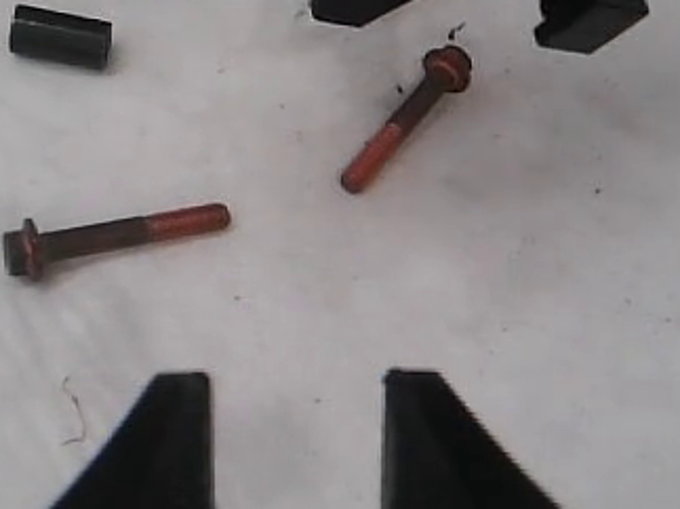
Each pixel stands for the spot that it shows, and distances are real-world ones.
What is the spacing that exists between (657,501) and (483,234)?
10.3 cm

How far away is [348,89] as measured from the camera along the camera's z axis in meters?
0.392

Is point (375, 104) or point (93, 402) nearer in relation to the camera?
point (93, 402)

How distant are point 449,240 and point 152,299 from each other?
108 millimetres

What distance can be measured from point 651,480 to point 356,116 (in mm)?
160

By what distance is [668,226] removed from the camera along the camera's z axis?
15.71 inches

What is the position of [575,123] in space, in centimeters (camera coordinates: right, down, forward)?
(9.2, -5.2, 41.1)

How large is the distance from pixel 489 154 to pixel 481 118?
0.016m

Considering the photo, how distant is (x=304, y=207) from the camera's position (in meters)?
0.365

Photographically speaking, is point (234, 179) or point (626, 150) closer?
point (234, 179)

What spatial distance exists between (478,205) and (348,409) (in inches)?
3.75

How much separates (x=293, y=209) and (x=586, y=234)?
11.0 cm

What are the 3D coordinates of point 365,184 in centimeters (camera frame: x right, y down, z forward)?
(0.9, -2.5, 37.0)

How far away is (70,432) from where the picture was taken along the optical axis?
0.312 m

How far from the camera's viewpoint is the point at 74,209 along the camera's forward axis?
1.125 ft

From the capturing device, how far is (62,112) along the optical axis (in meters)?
0.358

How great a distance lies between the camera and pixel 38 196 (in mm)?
342

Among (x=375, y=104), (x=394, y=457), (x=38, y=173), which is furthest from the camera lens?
(x=375, y=104)

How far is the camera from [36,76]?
14.24 inches

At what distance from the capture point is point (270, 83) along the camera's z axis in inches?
15.14

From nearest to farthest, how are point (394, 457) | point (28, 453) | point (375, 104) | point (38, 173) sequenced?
point (394, 457) < point (28, 453) < point (38, 173) < point (375, 104)

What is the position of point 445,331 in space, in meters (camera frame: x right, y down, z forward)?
(0.035, 0.026, 0.357)

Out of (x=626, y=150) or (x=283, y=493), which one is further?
(x=626, y=150)
